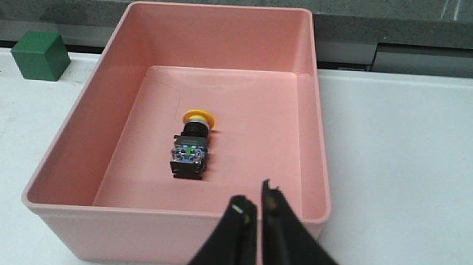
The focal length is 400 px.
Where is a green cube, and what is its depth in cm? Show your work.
Position in the image: (40, 56)
Edge pixels: (39, 79), (41, 32)
Size in pixels = sqrt((41 - 39)^2 + (79 - 32)^2) = 47 px
Actual size: about 6.6 cm
Distance = focal length * actual size / size in pixels = 400 * 6.6 / 47 = 56.2 cm
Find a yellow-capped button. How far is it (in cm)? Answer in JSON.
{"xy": [191, 146], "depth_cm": 43.9}
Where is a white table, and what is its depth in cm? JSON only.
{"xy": [416, 164], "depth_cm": 47.3}
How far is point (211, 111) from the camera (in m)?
0.526
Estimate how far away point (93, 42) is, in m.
0.606
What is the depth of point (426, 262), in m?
0.388
